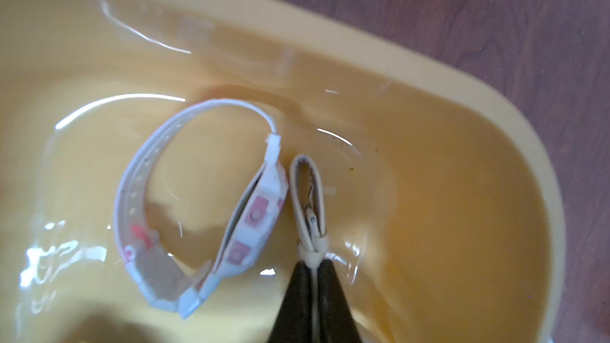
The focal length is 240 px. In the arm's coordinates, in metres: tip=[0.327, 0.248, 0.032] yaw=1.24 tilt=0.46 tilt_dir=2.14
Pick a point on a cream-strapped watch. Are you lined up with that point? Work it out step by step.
Cream-strapped watch: pixel (297, 202)
Going straight down, the gripper lands at: (308, 252)
Error right in the picture ≈ -0.006 m
Error up in the picture ≈ 0.024 m
Picture right, in the arm's axes = (cos(yaw), sin(yaw)) = (cos(1.24), sin(1.24)) = (0.325, 0.946)
Picture up, in the arm's axes = (-sin(yaw), cos(yaw)) = (-0.946, 0.325)
Move = error right × picture right + error up × picture up = -0.006 × (0.325, 0.946) + 0.024 × (-0.946, 0.325) = (-0.025, 0.002) m
Target = tip + move = (0.327, 0.248) + (-0.025, 0.002) = (0.302, 0.250) m
Distance to move = √((-0.025)² + 0.002²) = 0.025 m
Lined up (within 0.02 m)? 0.025 ≥ 0.02, so no
